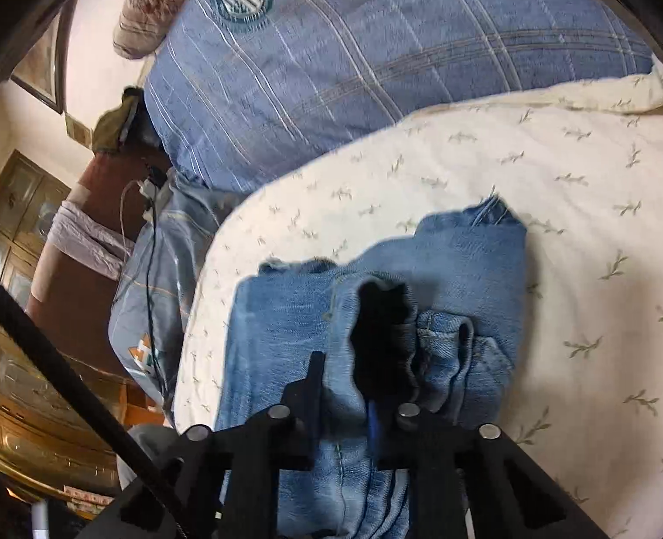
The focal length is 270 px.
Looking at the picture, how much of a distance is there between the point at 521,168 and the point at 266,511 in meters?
0.237

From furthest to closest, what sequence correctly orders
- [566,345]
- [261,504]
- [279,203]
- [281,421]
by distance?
[279,203] > [566,345] > [281,421] > [261,504]

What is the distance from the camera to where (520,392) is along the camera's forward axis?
3.99 inches

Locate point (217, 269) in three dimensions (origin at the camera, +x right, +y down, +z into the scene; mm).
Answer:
(-207, -2, 454)

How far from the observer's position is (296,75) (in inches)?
12.23

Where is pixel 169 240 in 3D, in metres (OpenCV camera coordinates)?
(-0.384, -0.075, 0.550)

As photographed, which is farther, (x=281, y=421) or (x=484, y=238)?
(x=484, y=238)

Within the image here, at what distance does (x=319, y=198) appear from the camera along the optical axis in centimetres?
30.3

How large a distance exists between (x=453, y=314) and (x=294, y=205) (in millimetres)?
271

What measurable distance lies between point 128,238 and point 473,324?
39.29 inches

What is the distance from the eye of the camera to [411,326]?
106mm

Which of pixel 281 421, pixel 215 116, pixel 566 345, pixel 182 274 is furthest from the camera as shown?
pixel 182 274

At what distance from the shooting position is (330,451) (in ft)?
0.306

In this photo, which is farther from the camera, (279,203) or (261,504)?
(279,203)

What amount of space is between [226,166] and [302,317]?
0.504m

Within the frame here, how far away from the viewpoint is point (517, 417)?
96 mm

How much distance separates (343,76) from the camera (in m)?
0.285

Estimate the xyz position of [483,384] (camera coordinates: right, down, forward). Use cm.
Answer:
(6.3, 4.7, 9.1)

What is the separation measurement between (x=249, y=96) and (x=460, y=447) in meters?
0.500

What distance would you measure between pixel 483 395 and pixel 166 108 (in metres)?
0.767

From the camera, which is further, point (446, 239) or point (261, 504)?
point (446, 239)

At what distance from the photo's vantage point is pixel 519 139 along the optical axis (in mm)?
166

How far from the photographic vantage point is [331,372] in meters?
0.094
